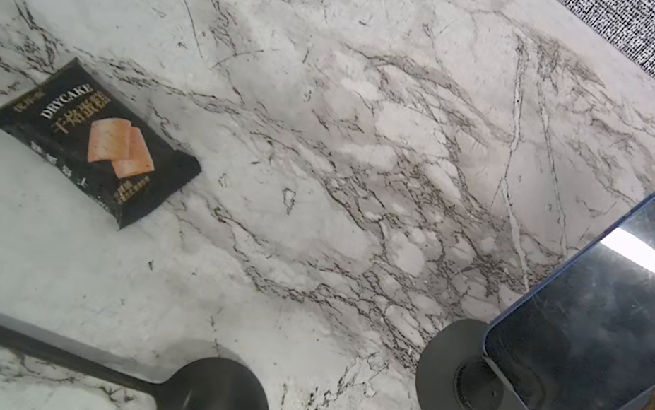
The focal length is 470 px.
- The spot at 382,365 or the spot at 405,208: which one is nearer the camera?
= spot at 382,365
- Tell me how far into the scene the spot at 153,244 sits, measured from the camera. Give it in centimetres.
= 25.6
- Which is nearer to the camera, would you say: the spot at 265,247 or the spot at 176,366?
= spot at 176,366
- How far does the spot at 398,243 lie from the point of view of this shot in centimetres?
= 30.1
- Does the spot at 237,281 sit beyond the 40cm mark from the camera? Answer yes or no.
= No.
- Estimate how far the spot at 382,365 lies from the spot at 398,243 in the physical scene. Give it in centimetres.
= 7.5
